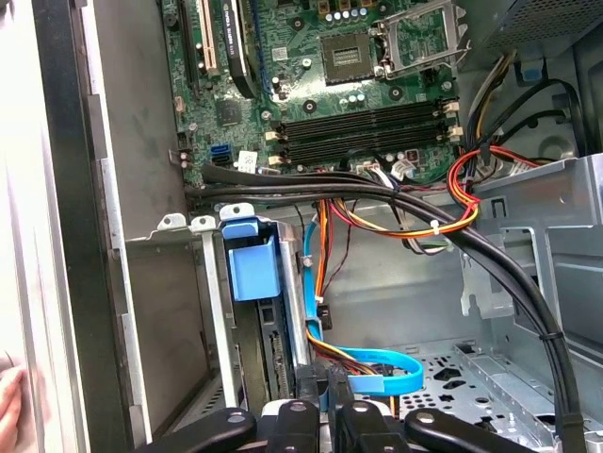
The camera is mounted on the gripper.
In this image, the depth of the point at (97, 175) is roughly 18 cm.
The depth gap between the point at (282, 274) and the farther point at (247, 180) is 6 cm.
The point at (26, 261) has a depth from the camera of 36 cm.
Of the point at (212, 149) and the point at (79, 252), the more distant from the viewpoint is the point at (212, 149).
